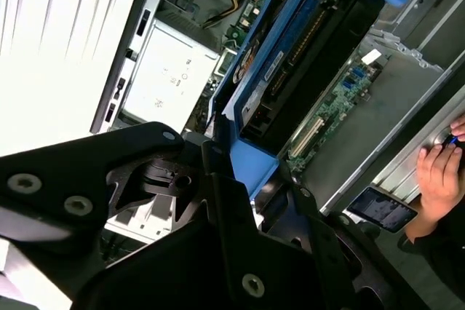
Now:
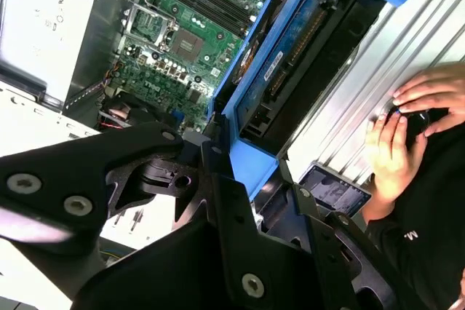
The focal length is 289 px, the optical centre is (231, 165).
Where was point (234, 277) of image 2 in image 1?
on the gripper
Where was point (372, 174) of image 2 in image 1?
[420, 194]
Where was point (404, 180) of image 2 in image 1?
[454, 202]
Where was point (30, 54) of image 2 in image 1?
[151, 105]
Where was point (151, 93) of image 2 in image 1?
hidden
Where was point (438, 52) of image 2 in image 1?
out of view
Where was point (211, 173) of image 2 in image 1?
on the gripper
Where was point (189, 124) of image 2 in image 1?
hidden
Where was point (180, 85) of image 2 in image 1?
hidden
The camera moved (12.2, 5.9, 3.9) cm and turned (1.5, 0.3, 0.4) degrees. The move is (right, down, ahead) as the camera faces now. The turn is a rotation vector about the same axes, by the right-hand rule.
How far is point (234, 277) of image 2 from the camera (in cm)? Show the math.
Match in image 1: it moves with the camera, so can't triangulate
Estimated depth ≈ 6.5 cm
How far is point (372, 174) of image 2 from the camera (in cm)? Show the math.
Match in image 1: (420, 194)
Lens distortion: small
With the camera's turn undone = (420, 194) rotated by (-1.5, -0.3, -0.4) degrees = (419, 200)
Parallax in x = 419 − 372 = 47 px
Pixels from centre = 419 − 231 = 188 px
Depth = (focal length × move right − pixels from centre × move ahead) / parallax = (289 × 12.2 − 188 × 3.9) / 47 = (3525.8 − 733.2) / 47 = 2792.6 / 47 = 59.4 cm
